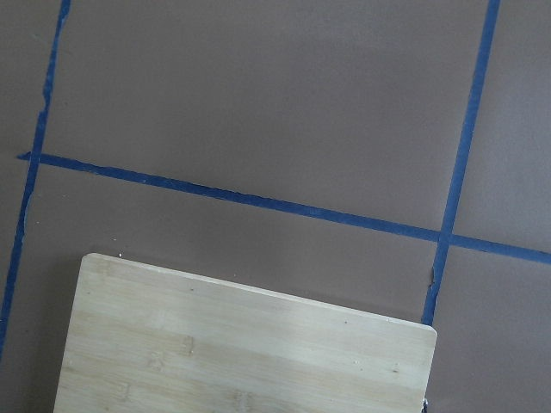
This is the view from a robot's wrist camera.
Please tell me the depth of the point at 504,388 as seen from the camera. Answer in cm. The camera is 36.0 centimetres from the point at 504,388.
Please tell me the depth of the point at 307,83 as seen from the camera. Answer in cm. The camera is 37.4 centimetres from the point at 307,83.
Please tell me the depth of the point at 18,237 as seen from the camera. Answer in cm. The camera is 39.3 centimetres from the point at 18,237.
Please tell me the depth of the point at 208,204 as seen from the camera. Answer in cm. The camera is 38.0 centimetres from the point at 208,204.
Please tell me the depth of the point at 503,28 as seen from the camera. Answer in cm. The camera is 36.1 centimetres from the point at 503,28.
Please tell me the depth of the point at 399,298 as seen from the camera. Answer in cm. The camera is 36.7 centimetres from the point at 399,298.
